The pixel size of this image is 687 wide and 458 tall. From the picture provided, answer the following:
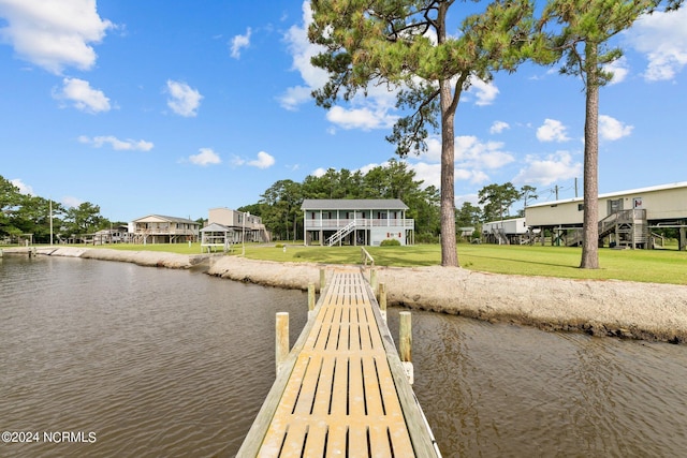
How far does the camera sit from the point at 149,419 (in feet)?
19.8

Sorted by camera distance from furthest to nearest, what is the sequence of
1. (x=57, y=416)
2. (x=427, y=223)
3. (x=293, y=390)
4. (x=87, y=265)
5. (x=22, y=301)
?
(x=427, y=223) > (x=87, y=265) > (x=22, y=301) > (x=57, y=416) > (x=293, y=390)

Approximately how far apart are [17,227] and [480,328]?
259 feet

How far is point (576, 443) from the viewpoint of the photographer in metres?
5.40

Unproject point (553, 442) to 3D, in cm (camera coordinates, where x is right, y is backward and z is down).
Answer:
(357, -542, 363)

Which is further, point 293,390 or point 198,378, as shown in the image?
point 198,378

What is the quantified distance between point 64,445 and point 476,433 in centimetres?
698

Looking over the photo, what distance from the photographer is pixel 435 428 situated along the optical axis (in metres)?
5.75

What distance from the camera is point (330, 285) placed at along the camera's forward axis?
12.9 metres

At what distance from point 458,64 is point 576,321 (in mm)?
10023

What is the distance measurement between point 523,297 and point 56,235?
85756mm

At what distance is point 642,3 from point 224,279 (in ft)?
82.8

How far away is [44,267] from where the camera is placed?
102 ft

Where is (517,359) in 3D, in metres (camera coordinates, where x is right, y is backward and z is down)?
(4.76, -8.70, 3.57)

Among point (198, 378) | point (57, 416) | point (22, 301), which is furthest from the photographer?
point (22, 301)

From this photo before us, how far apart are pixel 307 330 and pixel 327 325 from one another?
25.8 inches

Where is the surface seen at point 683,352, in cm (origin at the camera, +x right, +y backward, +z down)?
(982, -921, 357)

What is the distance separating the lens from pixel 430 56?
11.3m

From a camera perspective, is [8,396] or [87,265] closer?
[8,396]

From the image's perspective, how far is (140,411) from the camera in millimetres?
6305

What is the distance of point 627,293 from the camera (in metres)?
11.4

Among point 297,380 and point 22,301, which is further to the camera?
point 22,301

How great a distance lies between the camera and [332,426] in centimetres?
365
